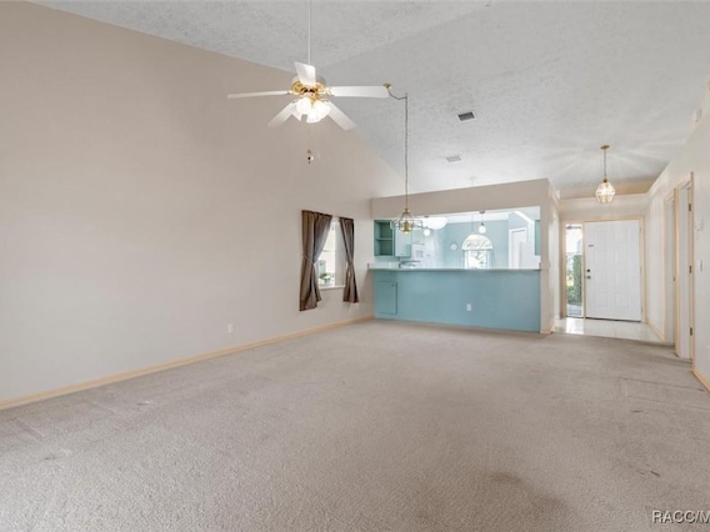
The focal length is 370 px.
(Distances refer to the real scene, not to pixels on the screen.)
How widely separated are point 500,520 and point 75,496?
2.11 meters

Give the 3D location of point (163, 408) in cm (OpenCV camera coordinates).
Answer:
(-160, 119, 305)

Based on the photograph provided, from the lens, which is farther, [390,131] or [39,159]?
[390,131]

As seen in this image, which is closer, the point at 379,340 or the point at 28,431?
the point at 28,431

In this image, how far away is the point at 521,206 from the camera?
6.37 metres

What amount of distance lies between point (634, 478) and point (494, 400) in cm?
121

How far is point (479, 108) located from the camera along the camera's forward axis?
5.85m

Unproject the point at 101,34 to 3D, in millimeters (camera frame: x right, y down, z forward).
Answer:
(-2522, -2306, 3623)

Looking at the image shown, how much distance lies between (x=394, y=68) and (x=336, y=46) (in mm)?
1040

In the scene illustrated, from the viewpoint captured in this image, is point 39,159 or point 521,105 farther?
point 521,105

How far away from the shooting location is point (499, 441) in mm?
2473

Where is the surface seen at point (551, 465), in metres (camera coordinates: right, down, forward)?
(1.14, 1.16, 2.18)

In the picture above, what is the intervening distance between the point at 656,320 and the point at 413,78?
5.78m

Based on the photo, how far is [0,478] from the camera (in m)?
2.02

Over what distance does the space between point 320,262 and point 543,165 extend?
472cm

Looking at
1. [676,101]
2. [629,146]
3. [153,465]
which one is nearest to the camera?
[153,465]

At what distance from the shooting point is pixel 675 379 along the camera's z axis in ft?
12.5

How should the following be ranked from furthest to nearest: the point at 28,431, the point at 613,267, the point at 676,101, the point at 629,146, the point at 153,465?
the point at 613,267 → the point at 629,146 → the point at 676,101 → the point at 28,431 → the point at 153,465

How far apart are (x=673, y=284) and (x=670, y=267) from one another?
297 mm

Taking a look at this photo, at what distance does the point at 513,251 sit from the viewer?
36.5ft

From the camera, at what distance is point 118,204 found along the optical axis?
378 cm

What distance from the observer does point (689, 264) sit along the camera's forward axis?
4363 mm

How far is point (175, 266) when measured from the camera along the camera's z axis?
14.2ft
